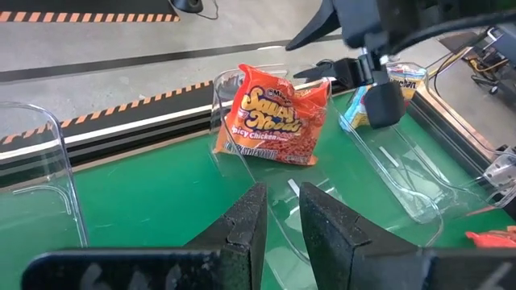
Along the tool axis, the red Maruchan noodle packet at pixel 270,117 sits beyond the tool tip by 20.8 cm.
